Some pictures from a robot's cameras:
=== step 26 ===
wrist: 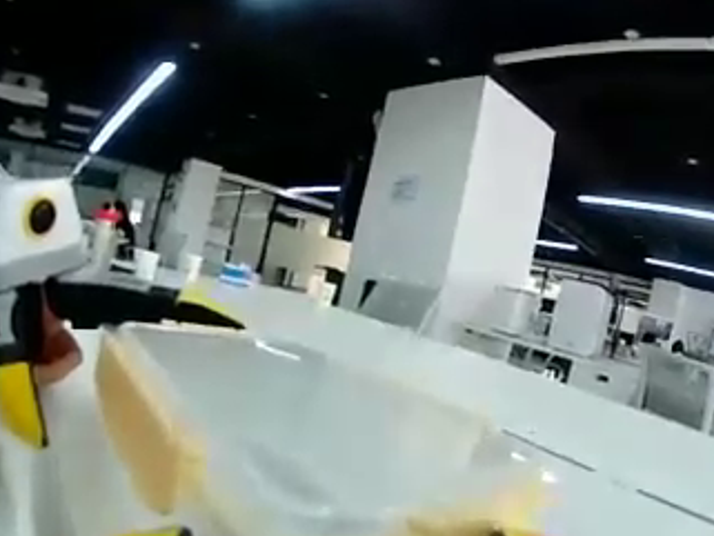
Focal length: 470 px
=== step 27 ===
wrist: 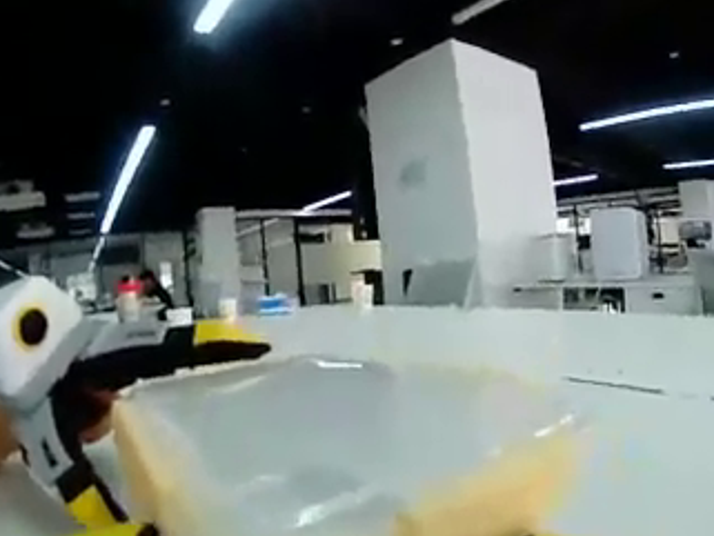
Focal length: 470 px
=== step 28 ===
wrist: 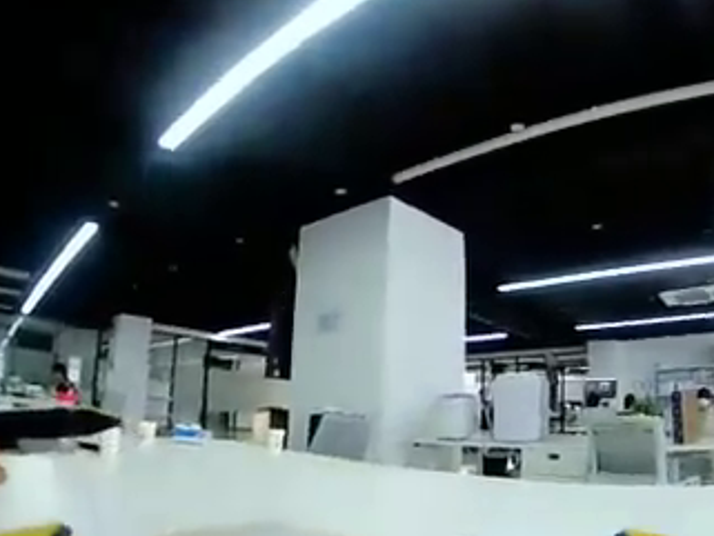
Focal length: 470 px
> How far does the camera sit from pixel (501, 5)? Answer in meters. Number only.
2.17
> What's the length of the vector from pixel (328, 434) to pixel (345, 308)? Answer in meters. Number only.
1.60
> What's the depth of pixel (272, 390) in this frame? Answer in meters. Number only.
4.42
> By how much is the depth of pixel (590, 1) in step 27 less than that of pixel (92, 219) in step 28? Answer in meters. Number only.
1.55
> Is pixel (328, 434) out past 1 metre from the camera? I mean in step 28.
Yes
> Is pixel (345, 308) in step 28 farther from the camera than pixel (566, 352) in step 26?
Yes
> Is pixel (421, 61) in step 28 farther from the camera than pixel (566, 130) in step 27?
No
